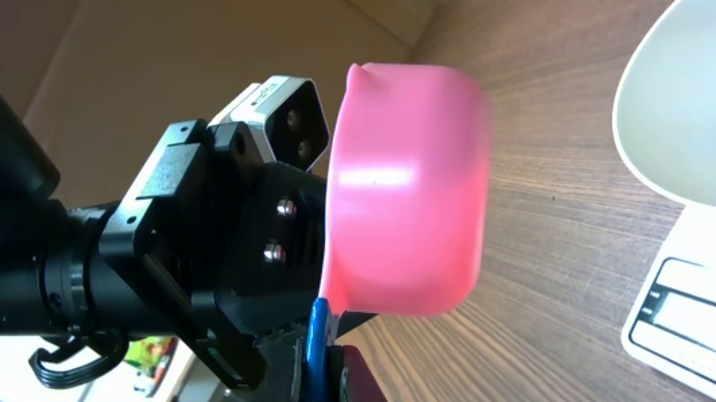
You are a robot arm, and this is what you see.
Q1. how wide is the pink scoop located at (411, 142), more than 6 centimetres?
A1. no

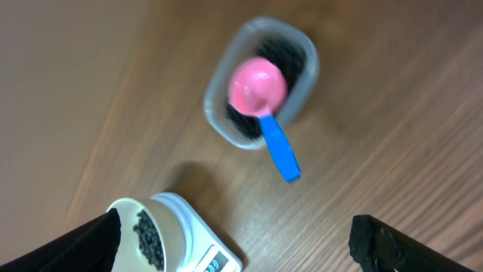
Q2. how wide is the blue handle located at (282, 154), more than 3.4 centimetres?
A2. no

